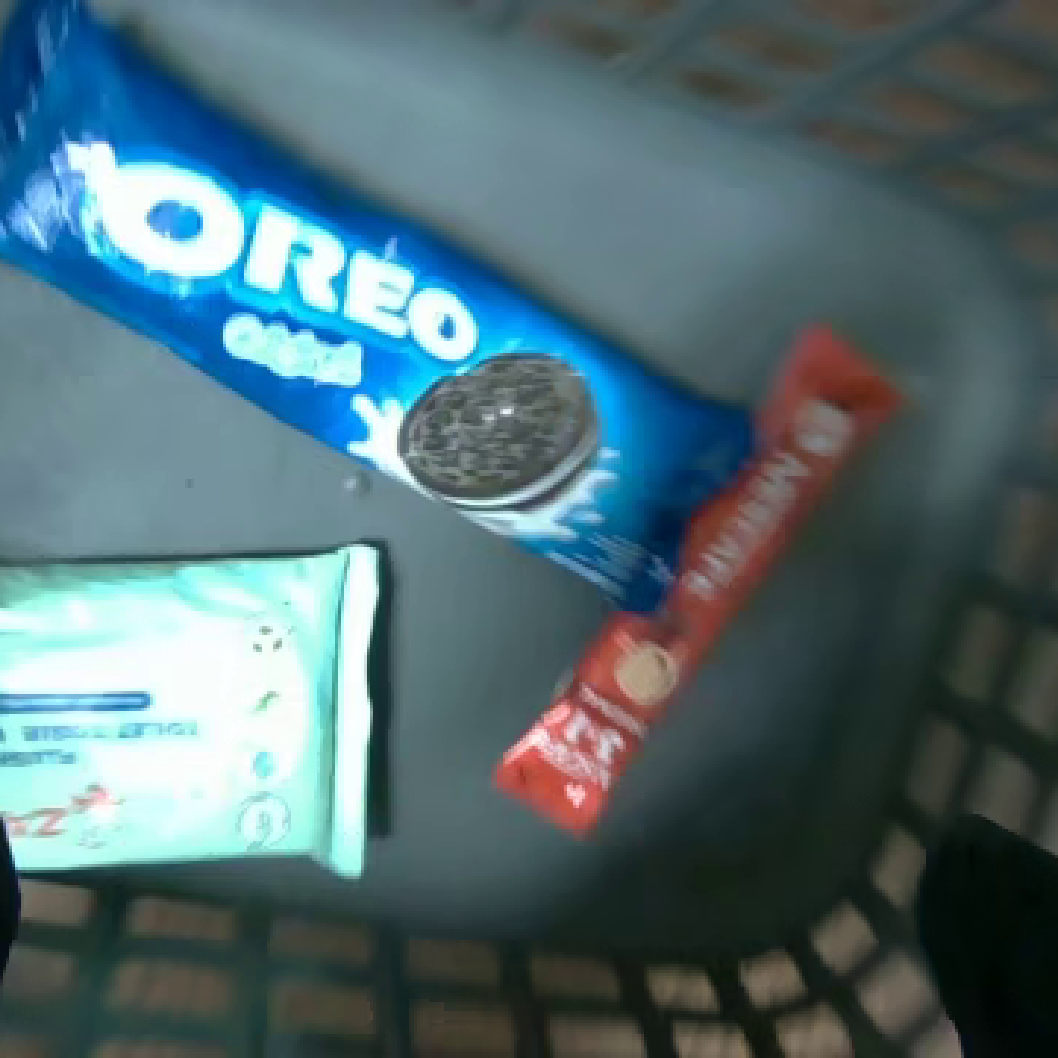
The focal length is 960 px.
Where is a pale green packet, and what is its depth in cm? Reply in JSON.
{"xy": [124, 703], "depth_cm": 22.6}
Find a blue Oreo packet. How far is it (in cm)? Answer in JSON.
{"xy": [107, 180], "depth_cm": 20.2}
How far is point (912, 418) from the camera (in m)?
0.275
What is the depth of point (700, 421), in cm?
24.9
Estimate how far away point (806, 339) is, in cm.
26.4
